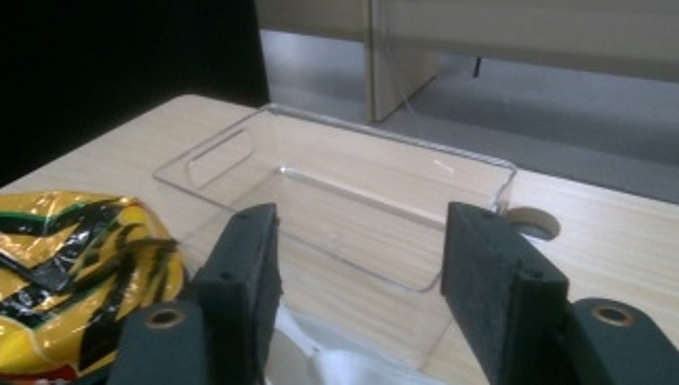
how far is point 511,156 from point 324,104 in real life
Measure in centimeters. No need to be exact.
83cm
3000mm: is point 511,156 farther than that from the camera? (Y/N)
N
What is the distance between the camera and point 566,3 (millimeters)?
Around 1322mm.
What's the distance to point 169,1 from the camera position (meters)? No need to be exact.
Roughly 1.41m.
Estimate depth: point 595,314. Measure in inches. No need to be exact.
It's about 3in away.
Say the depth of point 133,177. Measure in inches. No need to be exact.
I'd estimate 21in.
